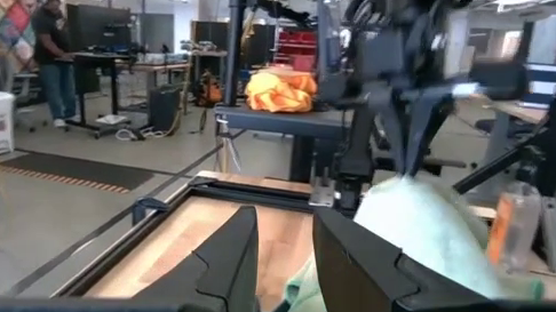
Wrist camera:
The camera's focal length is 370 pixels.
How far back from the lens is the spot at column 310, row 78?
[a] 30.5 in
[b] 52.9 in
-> [b] 52.9 in
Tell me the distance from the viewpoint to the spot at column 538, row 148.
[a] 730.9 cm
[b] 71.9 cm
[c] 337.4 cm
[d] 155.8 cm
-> [b] 71.9 cm
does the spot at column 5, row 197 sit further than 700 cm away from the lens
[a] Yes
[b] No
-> [b] No
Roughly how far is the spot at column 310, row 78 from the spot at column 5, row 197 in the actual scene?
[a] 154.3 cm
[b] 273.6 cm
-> [b] 273.6 cm
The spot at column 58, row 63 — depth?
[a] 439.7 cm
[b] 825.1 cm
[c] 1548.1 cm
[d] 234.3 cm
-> [a] 439.7 cm
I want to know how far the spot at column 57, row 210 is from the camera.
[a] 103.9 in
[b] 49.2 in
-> [a] 103.9 in
